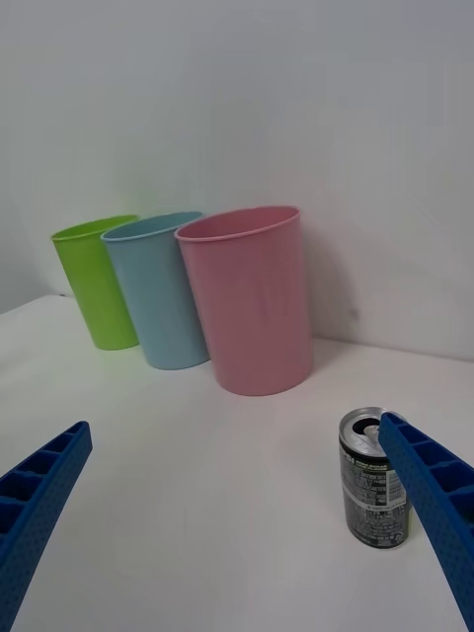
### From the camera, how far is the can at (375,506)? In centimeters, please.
about 28.7 cm

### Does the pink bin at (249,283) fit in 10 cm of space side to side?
no

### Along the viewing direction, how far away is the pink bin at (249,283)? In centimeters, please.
about 45.1 cm

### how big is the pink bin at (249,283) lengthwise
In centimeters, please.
about 26.7 cm

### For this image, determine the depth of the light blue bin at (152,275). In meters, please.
about 0.551 m

